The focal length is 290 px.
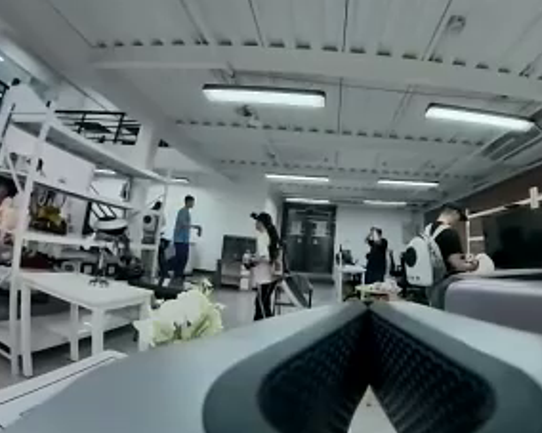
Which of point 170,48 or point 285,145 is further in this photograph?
point 285,145

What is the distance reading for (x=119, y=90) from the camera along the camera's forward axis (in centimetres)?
345.3

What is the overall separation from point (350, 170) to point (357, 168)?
0.144m

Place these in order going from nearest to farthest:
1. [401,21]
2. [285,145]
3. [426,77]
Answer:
[401,21] → [426,77] → [285,145]

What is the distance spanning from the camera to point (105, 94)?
3.302 metres

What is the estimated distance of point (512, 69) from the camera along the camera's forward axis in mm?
1832

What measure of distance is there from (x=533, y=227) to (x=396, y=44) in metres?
2.830

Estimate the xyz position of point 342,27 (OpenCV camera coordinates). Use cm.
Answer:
(49.9, -152.7, 197.0)

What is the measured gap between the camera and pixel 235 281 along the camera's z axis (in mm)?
5788

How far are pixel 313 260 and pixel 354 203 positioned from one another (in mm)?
1295

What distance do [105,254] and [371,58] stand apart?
3.473 metres

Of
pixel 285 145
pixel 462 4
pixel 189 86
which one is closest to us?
pixel 462 4

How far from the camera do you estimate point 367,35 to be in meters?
1.980

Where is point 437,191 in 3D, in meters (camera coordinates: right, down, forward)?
(3.110, -0.398, 4.800)

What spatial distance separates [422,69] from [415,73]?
90 mm

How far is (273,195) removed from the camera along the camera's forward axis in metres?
5.458

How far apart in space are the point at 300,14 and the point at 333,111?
172.7cm

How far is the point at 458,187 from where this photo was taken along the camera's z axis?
14.978ft

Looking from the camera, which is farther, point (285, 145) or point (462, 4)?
point (285, 145)

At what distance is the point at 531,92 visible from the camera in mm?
1848

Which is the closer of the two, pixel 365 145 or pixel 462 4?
pixel 462 4

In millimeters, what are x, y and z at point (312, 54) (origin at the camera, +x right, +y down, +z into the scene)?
(299, -1439, 2309)

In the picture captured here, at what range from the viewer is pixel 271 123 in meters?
4.182
